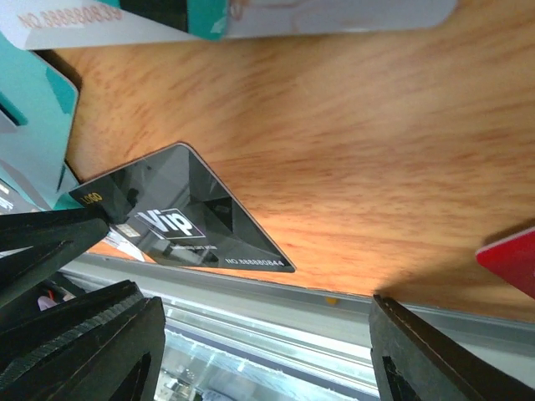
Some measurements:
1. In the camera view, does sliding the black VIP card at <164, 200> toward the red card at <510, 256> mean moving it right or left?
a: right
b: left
a
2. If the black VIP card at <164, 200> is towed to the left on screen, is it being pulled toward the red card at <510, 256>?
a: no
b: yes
a
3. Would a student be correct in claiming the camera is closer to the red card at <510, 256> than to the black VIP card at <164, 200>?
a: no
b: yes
b
